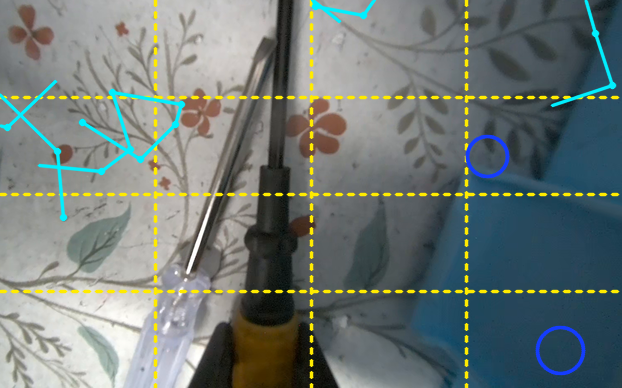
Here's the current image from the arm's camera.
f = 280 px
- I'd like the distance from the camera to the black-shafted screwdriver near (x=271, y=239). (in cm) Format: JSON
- {"answer_cm": 7.8}
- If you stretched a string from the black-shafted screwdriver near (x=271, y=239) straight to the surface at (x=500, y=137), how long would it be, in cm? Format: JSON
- {"answer_cm": 7.0}
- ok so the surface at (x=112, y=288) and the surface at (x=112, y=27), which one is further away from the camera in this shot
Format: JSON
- {"answer": "surface at (x=112, y=288)"}
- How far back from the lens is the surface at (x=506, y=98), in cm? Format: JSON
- {"answer_cm": 8.6}
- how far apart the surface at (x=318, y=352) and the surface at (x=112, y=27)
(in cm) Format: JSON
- {"answer_cm": 10.8}
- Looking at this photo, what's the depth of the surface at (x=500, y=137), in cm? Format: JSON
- {"answer_cm": 8.8}
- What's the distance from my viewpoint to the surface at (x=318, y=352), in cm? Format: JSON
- {"answer_cm": 8.2}
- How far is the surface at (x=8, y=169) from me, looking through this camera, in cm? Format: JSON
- {"answer_cm": 8.1}
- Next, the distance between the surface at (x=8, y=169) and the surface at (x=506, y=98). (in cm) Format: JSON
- {"answer_cm": 15.9}
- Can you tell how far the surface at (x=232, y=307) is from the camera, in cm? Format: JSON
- {"answer_cm": 9.8}
